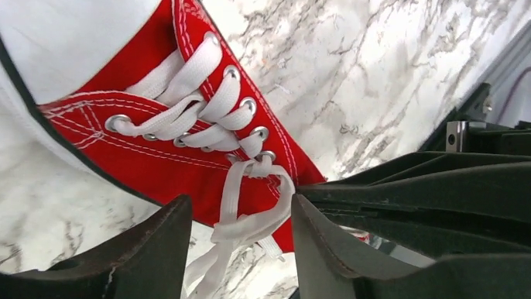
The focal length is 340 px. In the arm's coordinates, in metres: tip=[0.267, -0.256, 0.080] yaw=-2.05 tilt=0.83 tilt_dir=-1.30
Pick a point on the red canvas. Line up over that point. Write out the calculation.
Red canvas: at (158, 159)
Going straight down, the gripper lands at: (199, 177)
Offset right in the image ≈ -0.023 m
Offset up in the image ≈ 0.015 m
Image right, in the arm's axes = (cos(yaw), sin(yaw)) = (cos(-2.05), sin(-2.05)) = (-0.461, -0.887)
Image up, in the arm's axes = (-sin(yaw), cos(yaw)) = (0.887, -0.461)
Move = offset right × image right + offset up × image up = -0.023 × (-0.461, -0.887) + 0.015 × (0.887, -0.461) = (0.024, 0.013) m
Target = tip + move = (0.267, -0.256) + (0.024, 0.013) = (0.291, -0.243) m
Length of the move = √(0.024² + 0.013²) = 0.027 m
Already lined up (within 0.02 m)? 0.027 ≥ 0.02, so no
